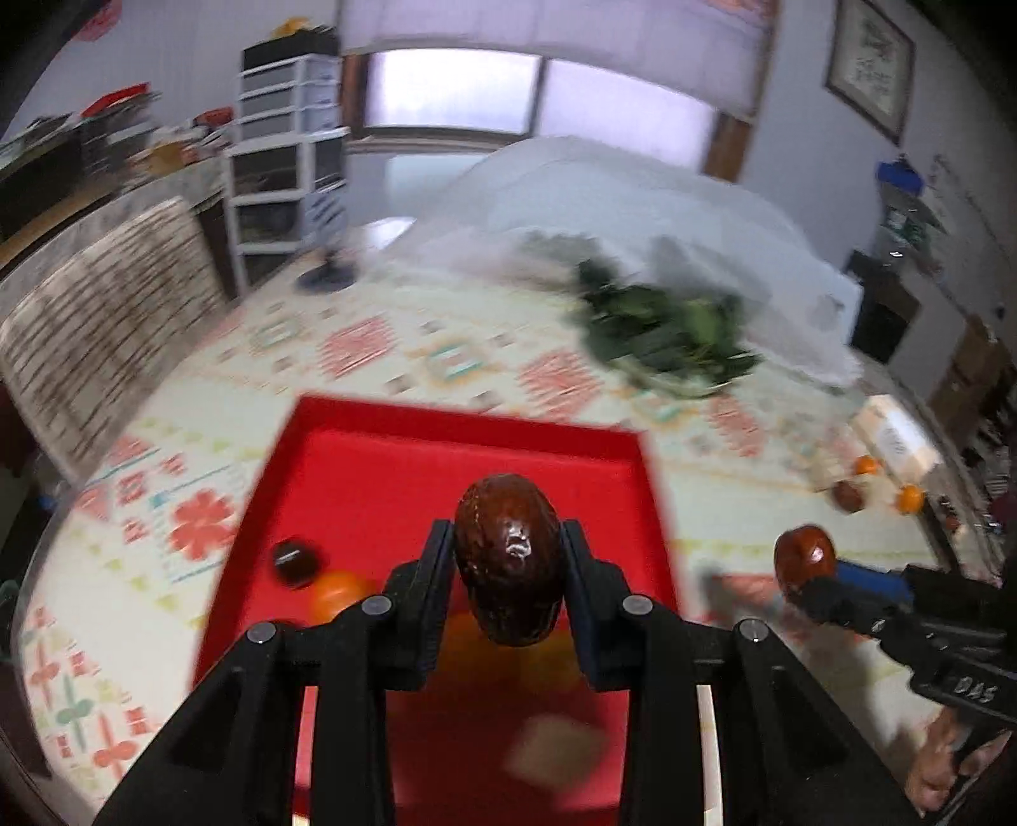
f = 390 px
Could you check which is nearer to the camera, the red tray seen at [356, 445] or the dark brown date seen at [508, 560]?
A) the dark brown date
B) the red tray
A) the dark brown date
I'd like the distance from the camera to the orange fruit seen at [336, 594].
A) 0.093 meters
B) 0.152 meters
B) 0.152 meters
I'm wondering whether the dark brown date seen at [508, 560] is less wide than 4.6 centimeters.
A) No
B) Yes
B) Yes
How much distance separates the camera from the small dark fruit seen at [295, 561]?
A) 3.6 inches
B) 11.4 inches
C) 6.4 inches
C) 6.4 inches
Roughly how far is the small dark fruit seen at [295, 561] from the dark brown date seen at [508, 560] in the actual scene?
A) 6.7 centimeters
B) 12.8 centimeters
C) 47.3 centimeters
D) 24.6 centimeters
B) 12.8 centimeters
